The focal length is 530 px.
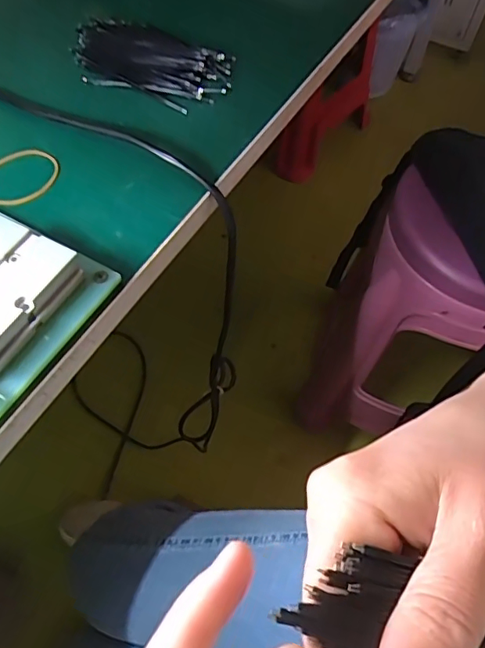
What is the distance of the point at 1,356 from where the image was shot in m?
0.26

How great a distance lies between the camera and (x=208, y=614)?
0.388ft

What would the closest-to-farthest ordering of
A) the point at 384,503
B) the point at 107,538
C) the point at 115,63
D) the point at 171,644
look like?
the point at 171,644 < the point at 384,503 < the point at 115,63 < the point at 107,538

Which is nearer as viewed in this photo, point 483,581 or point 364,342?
point 483,581

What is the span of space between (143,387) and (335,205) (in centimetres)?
77.3

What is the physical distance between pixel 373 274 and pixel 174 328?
0.43 m

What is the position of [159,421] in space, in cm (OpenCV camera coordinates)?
(-16.1, 18.9, 101.6)

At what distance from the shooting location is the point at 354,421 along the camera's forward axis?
0.92 metres

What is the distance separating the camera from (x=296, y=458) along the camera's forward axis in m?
1.02

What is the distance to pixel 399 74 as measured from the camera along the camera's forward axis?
1.58 m

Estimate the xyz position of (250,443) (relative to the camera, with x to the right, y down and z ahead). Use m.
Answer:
(0.016, 0.231, 1.016)

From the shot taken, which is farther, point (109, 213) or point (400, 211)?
point (400, 211)

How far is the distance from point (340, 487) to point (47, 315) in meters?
0.18

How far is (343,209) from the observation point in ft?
4.88

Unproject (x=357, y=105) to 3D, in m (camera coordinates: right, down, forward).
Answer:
(0.312, -0.594, 1.455)

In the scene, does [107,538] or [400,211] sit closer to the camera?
[107,538]

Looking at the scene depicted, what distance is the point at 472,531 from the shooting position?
5.17 inches

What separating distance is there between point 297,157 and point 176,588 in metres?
1.16

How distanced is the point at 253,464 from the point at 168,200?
76.2 centimetres

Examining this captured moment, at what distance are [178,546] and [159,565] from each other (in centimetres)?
2.1

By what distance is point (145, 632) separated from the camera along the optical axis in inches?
17.14

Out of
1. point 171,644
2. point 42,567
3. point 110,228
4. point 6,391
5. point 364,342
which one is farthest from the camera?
point 42,567

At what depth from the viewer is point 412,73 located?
5.303 feet
